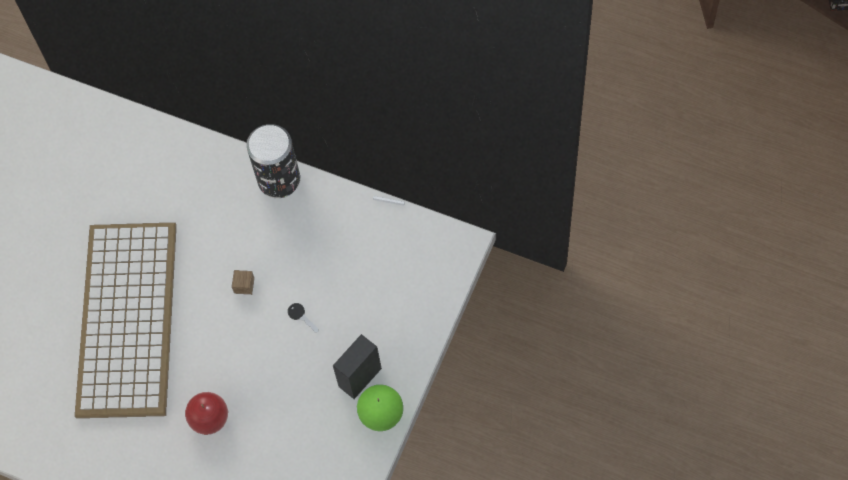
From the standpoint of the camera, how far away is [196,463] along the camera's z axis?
2248 millimetres

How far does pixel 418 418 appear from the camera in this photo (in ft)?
10.566

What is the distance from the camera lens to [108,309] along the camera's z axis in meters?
2.333

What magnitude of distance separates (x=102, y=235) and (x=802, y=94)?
174.2 cm

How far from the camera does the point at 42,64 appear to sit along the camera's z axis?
3600mm

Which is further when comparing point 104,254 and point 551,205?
point 551,205

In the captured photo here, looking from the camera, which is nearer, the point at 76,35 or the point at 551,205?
the point at 551,205

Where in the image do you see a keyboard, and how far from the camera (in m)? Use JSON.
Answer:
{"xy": [126, 321], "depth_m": 2.326}

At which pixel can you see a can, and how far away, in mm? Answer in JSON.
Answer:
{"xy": [273, 161], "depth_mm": 2303}

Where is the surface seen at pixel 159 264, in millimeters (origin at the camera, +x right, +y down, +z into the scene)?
(-392, 36, 2358)

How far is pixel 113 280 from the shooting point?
2.350 meters

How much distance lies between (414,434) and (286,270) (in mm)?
930

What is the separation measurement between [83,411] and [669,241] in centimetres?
149.7

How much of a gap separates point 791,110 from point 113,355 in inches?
69.67

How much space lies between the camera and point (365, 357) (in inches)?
86.73

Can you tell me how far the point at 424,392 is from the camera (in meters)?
2.278

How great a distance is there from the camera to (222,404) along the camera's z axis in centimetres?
223.6

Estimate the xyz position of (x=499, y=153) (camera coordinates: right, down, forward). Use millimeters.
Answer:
(141, -161, 2967)
